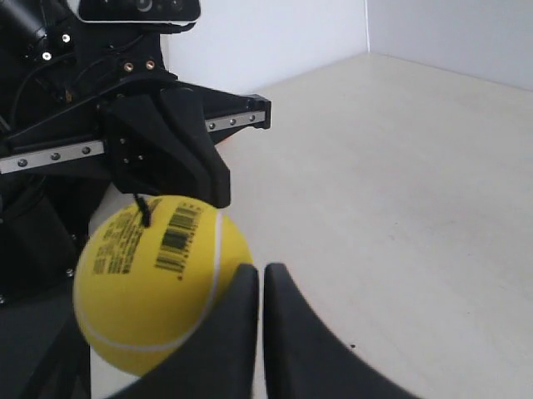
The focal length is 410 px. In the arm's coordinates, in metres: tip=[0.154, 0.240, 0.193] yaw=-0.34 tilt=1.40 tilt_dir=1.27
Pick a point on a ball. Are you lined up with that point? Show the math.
Ball: pixel (158, 278)
Spot straight below the gripper: below the image
Offset right in the image: about -0.025 m
Offset up in the image: about -0.009 m (measured parallel to the ground, though from here the point appears above the landing spot)
Image right, in the arm's axes = (cos(yaw), sin(yaw)) = (cos(-0.34), sin(-0.34)) = (0.943, -0.333)
Image up, in the arm's axes = (-sin(yaw), cos(yaw)) = (0.333, 0.943)
Move = offset right * image right + offset up * image up = -0.025 * (0.943, -0.333) + (-0.009) * (0.333, 0.943) = (-0.027, 0.000) m
Goal = tip + move = (0.154, 0.240) + (-0.027, 0.000) = (0.127, 0.240) m
Distance to move = sqrt((-0.027)^2 + 0.000^2) = 0.027 m
Lined up (within 0.02 m)? 0.027 >= 0.02, so no
